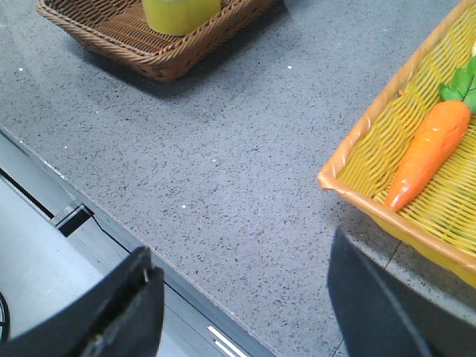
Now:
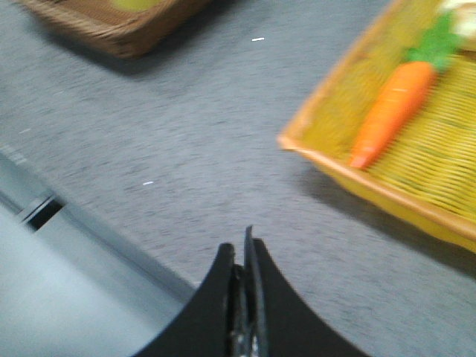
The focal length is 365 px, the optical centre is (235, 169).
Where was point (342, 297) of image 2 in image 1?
hidden
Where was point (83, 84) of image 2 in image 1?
[121, 104]
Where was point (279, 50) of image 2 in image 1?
[312, 80]
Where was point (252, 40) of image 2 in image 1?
[284, 68]
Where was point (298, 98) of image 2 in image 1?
[331, 129]
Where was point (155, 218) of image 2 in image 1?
[190, 243]
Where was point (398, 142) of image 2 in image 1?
[435, 182]
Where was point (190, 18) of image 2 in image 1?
[225, 43]
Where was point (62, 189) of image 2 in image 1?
[99, 207]
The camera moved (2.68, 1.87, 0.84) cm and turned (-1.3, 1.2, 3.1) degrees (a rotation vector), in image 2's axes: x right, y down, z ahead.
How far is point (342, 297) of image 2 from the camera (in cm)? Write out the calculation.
In image 1: hidden, so can't triangulate
Depth by eye ≈ 27.4 cm
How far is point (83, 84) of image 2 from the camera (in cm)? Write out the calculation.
In image 1: (121, 104)
Lens distortion: small
Without the rotation = (121, 104) rotated by (1.3, -1.2, -3.1) degrees = (108, 101)
Parallax in x = 108 - 83 = 25 px
Pixels from centre = 108 - 235 = -127 px
Depth = (focal length × move right - pixels from centre × move ahead) / parallax = (365 × 2.68 - (-127) × 0.84) / 25 = (978.2 - (-106.68)) / 25 = 1084.88 / 25 = 43.4 cm
